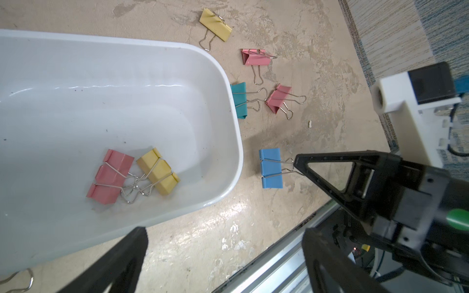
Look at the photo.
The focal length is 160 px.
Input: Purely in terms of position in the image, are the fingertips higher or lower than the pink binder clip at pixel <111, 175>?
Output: lower
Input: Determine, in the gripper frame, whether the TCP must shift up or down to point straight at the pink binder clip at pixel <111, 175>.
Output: down
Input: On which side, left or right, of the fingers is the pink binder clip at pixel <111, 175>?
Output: left
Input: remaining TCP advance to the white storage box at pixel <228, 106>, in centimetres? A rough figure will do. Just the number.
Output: 12
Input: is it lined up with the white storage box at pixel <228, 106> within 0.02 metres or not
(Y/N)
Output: N
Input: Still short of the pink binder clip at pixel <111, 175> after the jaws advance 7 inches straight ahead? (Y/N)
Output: N
